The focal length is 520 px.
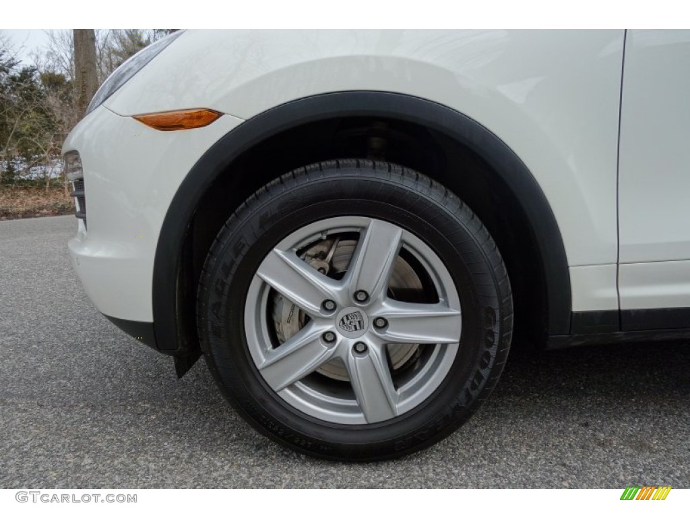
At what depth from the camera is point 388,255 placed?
1.53m

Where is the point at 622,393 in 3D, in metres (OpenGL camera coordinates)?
(1.07, -0.52, -2.01)

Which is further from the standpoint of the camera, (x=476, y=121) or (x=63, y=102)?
(x=63, y=102)

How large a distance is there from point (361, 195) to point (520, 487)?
0.95 meters

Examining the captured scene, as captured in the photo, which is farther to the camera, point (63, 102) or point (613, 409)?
point (63, 102)

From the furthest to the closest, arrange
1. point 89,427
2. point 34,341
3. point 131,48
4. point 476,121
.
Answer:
point 131,48, point 34,341, point 89,427, point 476,121

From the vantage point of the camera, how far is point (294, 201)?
1498 mm

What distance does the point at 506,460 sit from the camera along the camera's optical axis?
5.30ft

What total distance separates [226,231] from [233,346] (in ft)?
1.14

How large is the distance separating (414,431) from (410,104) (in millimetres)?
963

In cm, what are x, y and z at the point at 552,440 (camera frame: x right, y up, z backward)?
(68, -60, -171)

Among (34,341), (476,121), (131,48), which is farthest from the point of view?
(131,48)

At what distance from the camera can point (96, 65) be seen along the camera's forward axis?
9578 millimetres

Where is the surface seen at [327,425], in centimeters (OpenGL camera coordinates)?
(-5, -51, -161)

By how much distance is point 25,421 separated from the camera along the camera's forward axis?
1907mm

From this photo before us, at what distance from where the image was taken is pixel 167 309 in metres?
1.59

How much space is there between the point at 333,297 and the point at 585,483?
0.90 metres

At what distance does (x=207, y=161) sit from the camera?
1484mm

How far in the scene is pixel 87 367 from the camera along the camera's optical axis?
237 cm

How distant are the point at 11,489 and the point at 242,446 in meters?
0.67

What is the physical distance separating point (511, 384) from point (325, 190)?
118cm

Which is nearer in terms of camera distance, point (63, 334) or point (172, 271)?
point (172, 271)

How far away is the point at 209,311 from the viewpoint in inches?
61.3
